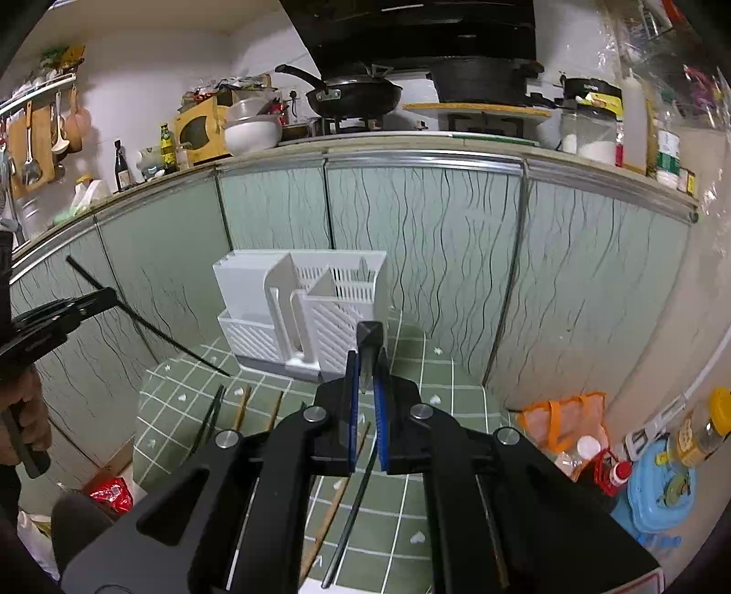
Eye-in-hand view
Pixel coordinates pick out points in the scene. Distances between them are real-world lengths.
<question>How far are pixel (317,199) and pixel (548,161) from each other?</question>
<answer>Approximately 53.8 cm.</answer>
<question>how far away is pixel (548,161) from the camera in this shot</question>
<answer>39.1 cm, roughly.</answer>
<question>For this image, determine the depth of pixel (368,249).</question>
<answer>The depth is 68.6 cm.</answer>
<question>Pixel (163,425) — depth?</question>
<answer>Close to 32.0 cm.</answer>
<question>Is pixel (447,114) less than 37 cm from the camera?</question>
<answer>no</answer>
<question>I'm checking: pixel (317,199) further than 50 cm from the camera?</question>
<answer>yes</answer>
